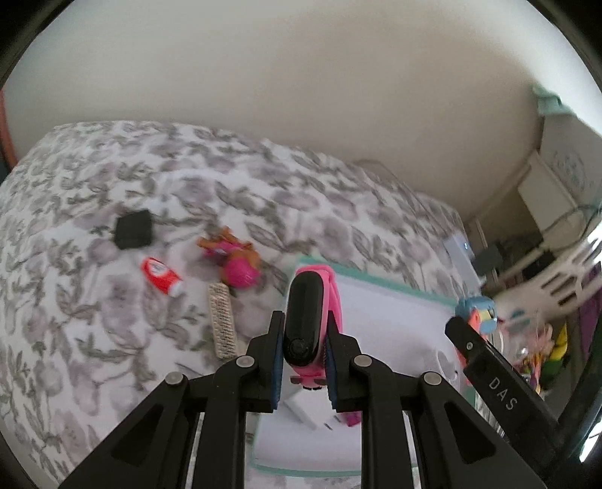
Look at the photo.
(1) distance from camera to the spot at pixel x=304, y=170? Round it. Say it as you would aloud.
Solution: Thirty-nine centimetres.
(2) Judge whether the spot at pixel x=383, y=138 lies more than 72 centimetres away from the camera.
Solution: No.
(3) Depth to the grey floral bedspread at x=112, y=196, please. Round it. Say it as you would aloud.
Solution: Twenty-seven centimetres.
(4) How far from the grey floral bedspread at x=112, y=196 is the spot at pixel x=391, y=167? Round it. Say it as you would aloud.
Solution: Fifty-five centimetres.
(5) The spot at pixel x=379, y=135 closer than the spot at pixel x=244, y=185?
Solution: No.
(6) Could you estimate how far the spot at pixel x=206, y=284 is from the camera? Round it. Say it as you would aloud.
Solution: Twenty-five centimetres.
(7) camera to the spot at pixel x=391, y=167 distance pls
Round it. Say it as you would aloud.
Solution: Forty-six centimetres.
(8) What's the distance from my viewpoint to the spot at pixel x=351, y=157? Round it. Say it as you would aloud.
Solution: Forty-six centimetres.
